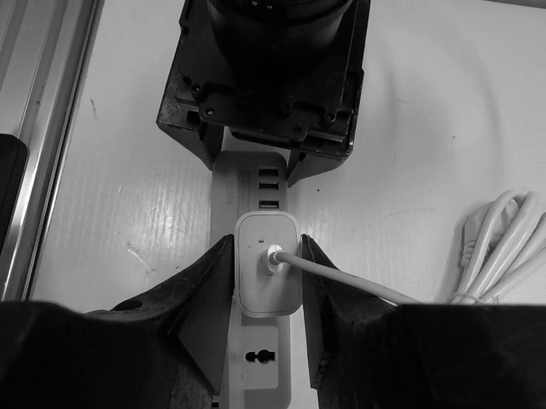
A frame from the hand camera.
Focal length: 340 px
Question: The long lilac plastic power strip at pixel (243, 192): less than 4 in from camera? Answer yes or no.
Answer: No.

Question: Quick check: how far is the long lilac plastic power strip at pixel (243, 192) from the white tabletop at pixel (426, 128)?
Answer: About 6.6 in.

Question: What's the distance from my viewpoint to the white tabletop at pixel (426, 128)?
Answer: Estimated at 10.9 in.

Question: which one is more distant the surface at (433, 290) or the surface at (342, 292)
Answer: The surface at (433, 290).

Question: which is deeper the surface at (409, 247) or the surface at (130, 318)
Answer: That's the surface at (409, 247).

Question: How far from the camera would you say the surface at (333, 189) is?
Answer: 10.0 in, roughly.

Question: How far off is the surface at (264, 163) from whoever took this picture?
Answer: Its depth is about 8.7 in.

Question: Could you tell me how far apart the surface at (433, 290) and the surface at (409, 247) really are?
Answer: About 1.4 in apart.

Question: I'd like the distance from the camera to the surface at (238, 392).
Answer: Looks like 6.9 in.

